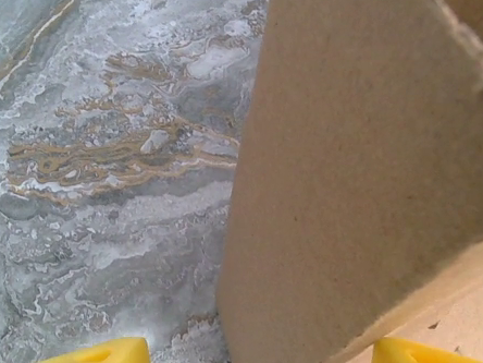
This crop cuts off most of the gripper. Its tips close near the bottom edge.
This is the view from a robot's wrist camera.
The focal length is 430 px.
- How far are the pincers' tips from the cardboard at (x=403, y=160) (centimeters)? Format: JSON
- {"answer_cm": 5.8}
